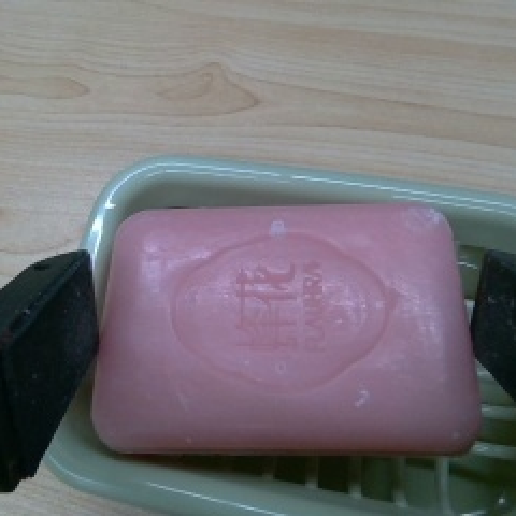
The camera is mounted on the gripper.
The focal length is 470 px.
Prompt: For my lab report, what is the width of the pink soap bar?
Response: Around 67 mm.

Prompt: Say which is more distant from the camera: the pink soap bar or the pale green dish.
Response: The pale green dish.

Prompt: How far would I have to move to get from the pale green dish near (512, 478) to the pink soap bar near (287, 349) in a straight line?
Response: Around 74 mm.

